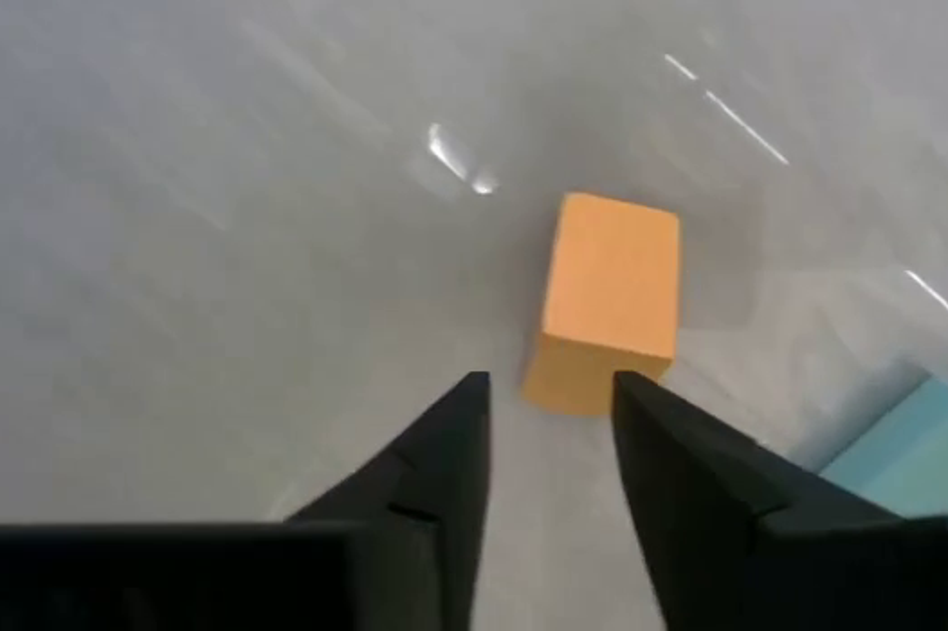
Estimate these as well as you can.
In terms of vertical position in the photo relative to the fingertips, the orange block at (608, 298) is further up.
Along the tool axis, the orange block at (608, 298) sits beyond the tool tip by 28 millimetres.
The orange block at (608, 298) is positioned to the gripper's right.
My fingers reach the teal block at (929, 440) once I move 95 millimetres to the right, 28 millimetres down and 30 millimetres forward.
